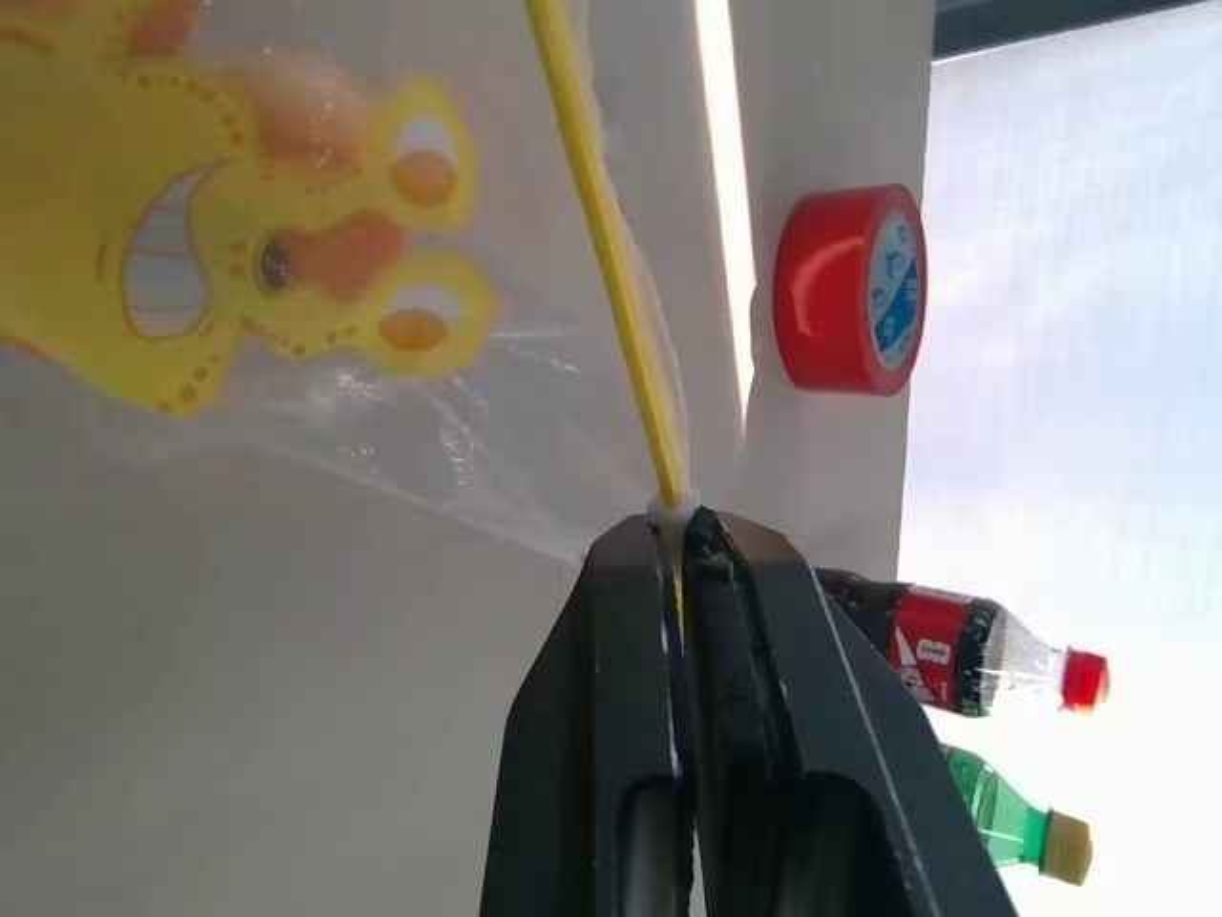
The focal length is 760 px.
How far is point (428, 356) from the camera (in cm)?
21.9
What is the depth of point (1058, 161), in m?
0.714
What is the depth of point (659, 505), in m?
0.100
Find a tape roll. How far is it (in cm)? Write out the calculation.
Pixel: (850, 258)
Edge pixels: (850, 191), (850, 390)
Span in pixels = 390 − 191 = 199 px
Actual span ≈ 10.5 cm
Depth = focal length × actual span ÷ span in pixels = 760 × 10.5 ÷ 199 = 40.1 cm
